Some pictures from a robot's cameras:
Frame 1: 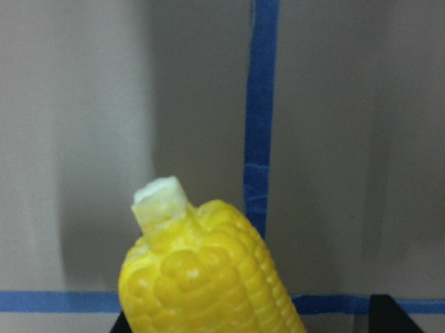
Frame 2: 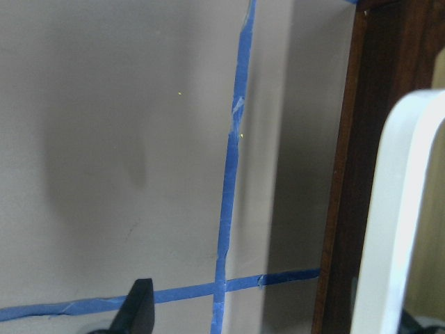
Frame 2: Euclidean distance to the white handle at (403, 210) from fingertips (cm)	7.9
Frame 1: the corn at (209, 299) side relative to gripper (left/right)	left
